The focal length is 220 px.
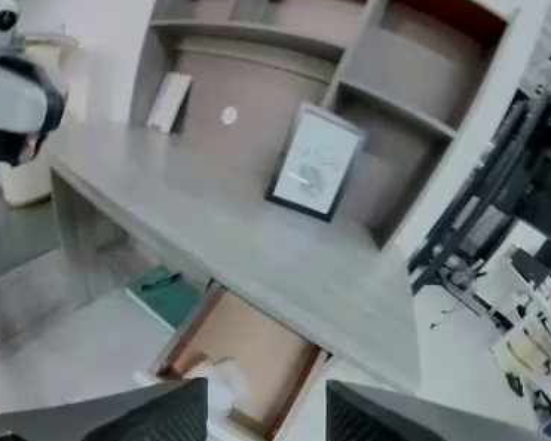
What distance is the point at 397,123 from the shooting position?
50.0 centimetres

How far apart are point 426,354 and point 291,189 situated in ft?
6.004

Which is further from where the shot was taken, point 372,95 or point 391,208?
point 391,208

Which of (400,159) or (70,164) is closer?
(70,164)

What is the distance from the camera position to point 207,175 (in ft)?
1.782

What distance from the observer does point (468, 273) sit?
0.825m

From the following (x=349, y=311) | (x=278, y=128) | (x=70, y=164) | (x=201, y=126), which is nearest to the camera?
(x=349, y=311)

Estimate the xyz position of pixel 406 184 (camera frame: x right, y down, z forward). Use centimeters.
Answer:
(31.7, -9.7, 52.1)

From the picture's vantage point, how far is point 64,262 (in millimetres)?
611

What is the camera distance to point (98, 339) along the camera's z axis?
1.821 feet

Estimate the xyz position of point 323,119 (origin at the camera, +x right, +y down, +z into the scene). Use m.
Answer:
(0.095, -0.205, 0.450)

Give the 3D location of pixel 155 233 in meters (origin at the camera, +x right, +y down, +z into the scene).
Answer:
(-0.175, 0.014, 0.303)

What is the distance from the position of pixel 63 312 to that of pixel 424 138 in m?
1.277

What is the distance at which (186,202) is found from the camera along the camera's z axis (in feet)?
1.314

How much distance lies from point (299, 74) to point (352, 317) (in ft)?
1.936

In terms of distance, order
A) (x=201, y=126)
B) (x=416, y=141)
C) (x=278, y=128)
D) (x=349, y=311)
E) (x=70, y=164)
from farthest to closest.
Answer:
(x=201, y=126) > (x=278, y=128) > (x=416, y=141) > (x=70, y=164) > (x=349, y=311)

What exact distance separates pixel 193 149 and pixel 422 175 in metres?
0.634

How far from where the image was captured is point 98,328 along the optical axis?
1.921 ft

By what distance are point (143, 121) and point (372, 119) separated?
789 mm

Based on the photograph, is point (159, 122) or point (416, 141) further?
point (159, 122)

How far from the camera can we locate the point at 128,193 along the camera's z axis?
364mm

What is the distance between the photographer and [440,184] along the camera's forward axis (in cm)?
49.6

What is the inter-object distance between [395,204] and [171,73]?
85.0 cm
